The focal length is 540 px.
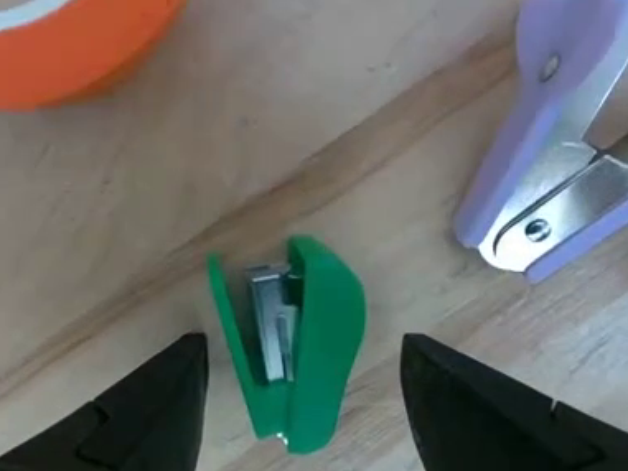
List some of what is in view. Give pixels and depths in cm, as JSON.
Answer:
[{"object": "purple staple remover", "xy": [574, 139], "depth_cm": 9.0}, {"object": "small green stapler", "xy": [290, 349], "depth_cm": 8.8}]

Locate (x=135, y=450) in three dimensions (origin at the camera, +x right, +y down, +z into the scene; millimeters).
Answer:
(-21, 26, 61)

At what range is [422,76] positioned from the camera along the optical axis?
0.10 meters

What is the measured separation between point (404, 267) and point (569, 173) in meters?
0.03

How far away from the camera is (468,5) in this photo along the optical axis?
0.10 meters

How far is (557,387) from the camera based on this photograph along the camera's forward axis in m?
0.12

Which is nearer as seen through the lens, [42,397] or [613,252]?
[42,397]

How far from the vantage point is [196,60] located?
8.6cm

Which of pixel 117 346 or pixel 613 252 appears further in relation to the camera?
pixel 613 252

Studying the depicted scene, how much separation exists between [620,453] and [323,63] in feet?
0.23

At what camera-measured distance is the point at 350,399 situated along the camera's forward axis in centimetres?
11.1

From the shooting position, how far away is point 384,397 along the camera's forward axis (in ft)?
0.37

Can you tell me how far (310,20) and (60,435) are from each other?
0.07 meters

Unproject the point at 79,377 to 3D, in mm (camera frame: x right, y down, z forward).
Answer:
(-44, 27, 94)

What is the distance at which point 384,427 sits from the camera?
11.5 centimetres

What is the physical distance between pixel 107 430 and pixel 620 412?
11.9 cm

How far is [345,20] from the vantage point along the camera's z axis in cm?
9.0
